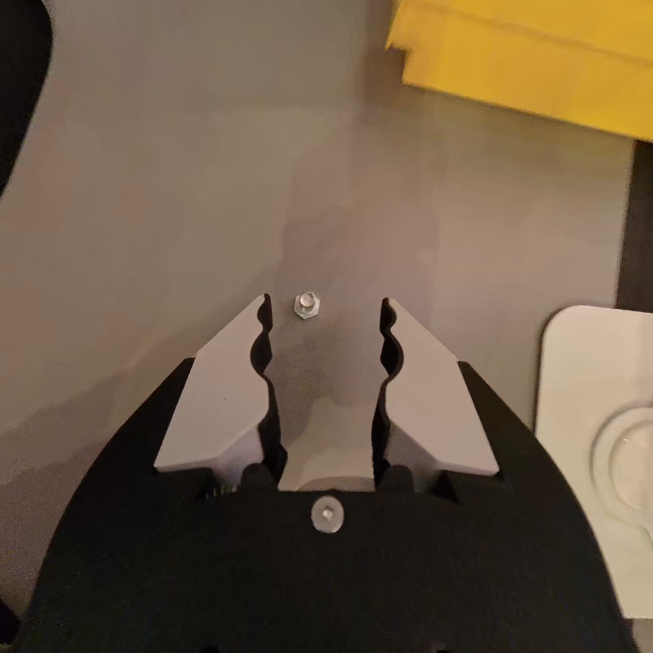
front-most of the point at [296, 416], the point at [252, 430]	the point at [252, 430]
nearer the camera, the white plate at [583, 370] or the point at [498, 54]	the point at [498, 54]
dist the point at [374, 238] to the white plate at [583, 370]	184 mm
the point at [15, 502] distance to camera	176 mm
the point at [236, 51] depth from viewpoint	191 mm
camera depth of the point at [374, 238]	198 mm
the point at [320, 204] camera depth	195 mm
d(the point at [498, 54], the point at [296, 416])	261 mm
